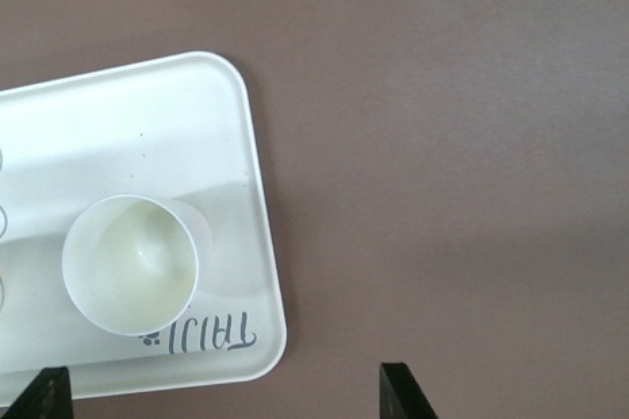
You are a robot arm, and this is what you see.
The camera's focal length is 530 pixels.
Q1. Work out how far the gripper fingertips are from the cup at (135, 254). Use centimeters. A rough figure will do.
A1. The cup at (135, 254) is 21 cm away.

